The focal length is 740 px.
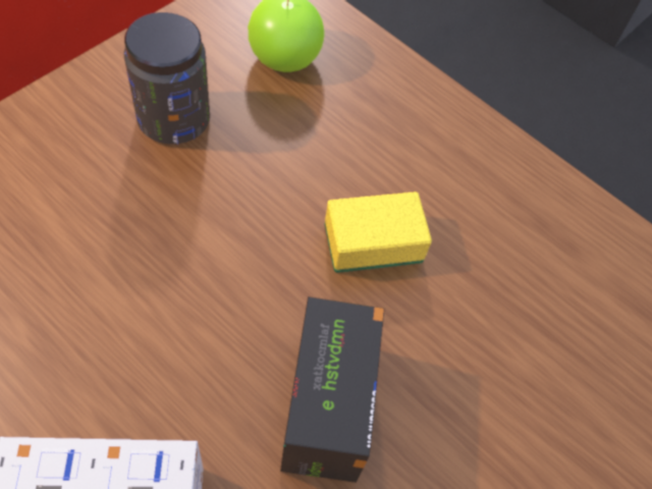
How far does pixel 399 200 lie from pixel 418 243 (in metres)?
0.05

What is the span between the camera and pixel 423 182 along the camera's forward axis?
0.76 m

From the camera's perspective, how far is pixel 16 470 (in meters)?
0.51

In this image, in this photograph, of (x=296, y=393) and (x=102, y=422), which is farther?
(x=102, y=422)

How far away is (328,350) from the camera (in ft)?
1.86

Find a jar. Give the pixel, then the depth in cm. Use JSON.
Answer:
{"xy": [167, 76], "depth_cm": 67.2}

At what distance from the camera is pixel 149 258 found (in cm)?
68.6

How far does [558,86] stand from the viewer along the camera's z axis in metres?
1.80

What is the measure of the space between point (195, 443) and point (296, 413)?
0.245 feet

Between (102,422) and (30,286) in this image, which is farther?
(30,286)

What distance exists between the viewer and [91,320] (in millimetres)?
650

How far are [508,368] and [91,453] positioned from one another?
1.171ft

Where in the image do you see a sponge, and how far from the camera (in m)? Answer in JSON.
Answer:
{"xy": [376, 231], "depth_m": 0.674}

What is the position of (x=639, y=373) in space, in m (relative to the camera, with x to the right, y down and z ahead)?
(0.285, 0.117, 0.668)

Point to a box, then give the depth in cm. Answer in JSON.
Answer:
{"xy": [333, 390], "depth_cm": 55.0}

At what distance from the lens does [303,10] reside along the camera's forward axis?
2.512 ft

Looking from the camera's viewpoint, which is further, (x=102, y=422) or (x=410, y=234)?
(x=410, y=234)

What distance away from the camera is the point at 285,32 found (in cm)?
75.8

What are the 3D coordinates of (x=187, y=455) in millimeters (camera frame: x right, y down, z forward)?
(-96, 147, 521)

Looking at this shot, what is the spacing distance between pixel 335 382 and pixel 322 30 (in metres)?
0.40
